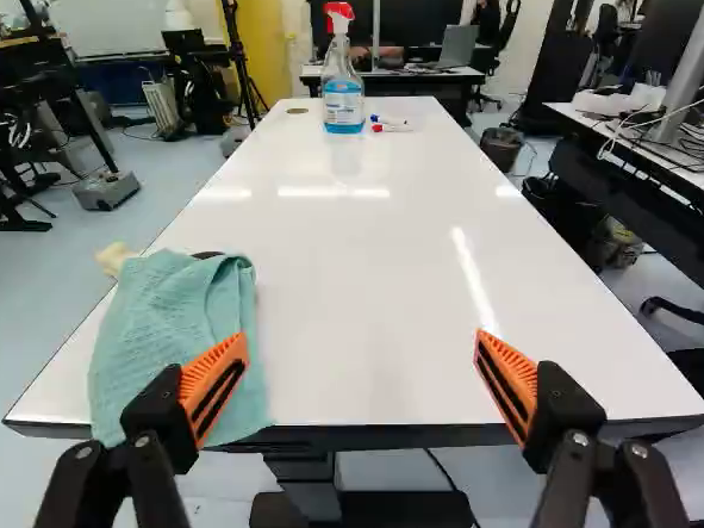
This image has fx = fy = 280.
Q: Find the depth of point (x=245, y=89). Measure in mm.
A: Close to 2359 mm.
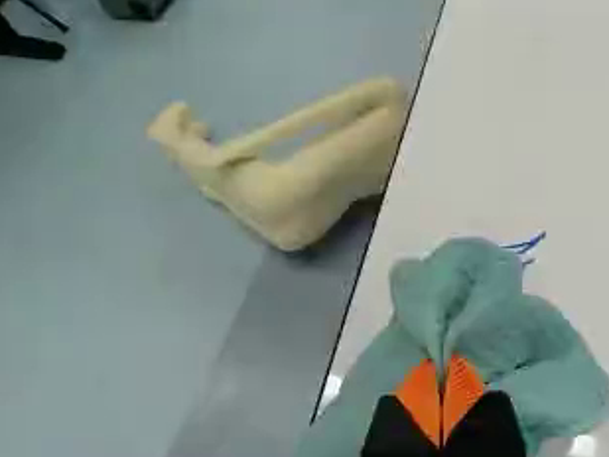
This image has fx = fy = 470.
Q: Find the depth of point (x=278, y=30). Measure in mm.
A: Close to 1946 mm.
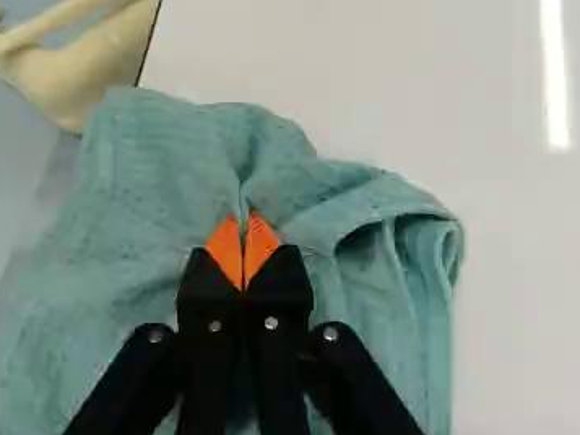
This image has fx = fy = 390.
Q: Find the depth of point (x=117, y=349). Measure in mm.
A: Close to 170 mm.
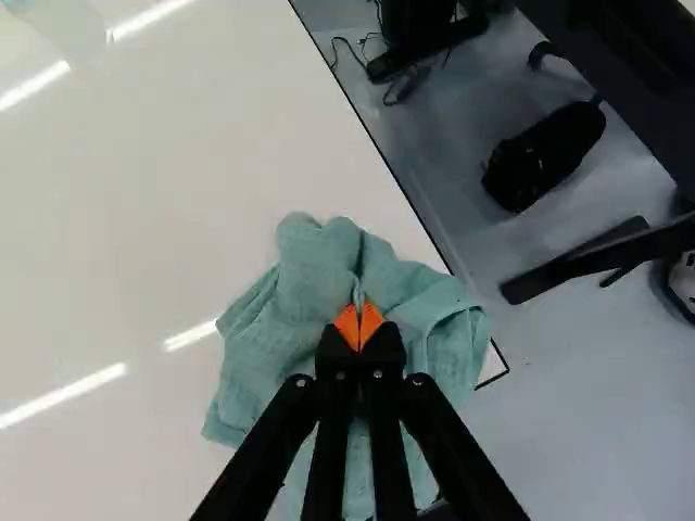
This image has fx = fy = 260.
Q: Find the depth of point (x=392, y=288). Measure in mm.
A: Close to 195 mm.
